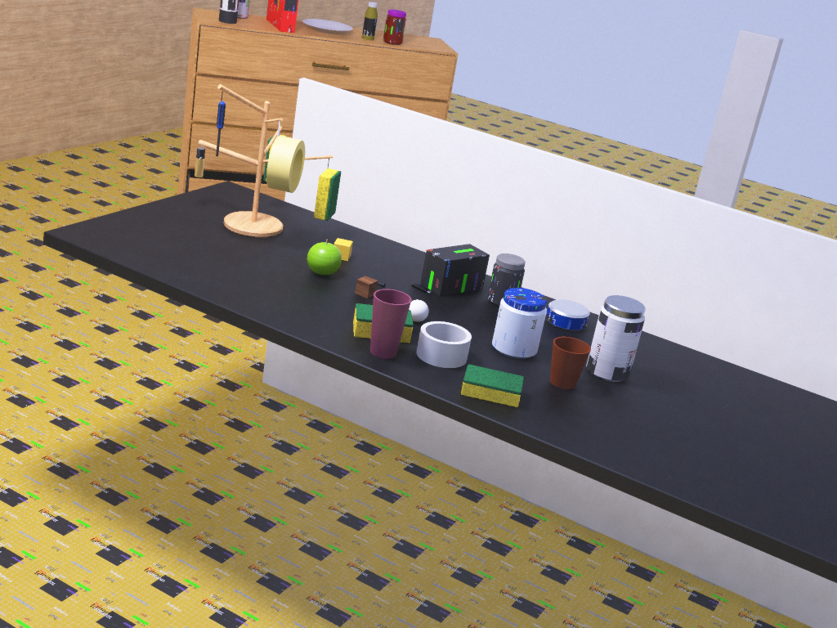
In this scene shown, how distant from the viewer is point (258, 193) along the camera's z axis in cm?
247.7

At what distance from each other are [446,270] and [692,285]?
23.93 inches

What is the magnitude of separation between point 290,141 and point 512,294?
59.5cm

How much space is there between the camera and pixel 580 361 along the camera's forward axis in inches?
78.81

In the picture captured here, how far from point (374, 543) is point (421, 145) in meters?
0.968

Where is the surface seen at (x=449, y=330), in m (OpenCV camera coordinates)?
(0.057, 0.031, 2.088)

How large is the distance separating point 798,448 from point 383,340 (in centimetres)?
74.6

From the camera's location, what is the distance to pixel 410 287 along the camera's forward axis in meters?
2.345

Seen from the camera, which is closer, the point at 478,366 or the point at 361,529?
the point at 478,366

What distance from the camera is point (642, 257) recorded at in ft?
8.481

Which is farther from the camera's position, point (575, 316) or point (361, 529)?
point (361, 529)

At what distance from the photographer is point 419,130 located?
2783 millimetres

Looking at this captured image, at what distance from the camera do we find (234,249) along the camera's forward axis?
237.3 cm

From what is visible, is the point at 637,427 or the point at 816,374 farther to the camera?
the point at 816,374

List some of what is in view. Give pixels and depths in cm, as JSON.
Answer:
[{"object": "jar", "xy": [520, 323], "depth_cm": 207.8}]

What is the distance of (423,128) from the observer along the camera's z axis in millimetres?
2776

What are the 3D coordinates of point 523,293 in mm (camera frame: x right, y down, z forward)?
(196, -37, 2111)

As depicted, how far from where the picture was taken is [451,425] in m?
2.979
